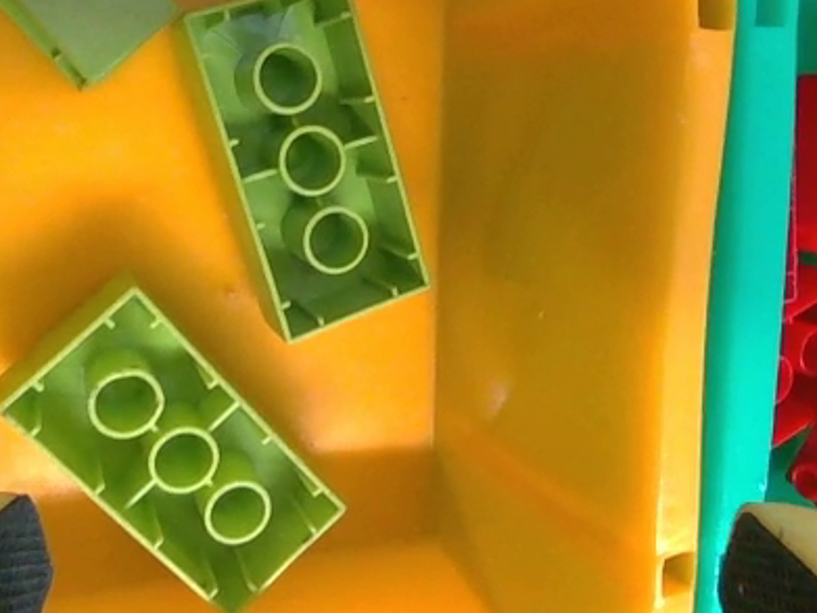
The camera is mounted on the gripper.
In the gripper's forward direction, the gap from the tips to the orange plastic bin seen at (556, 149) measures 2.8in.
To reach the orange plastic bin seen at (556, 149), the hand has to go right.
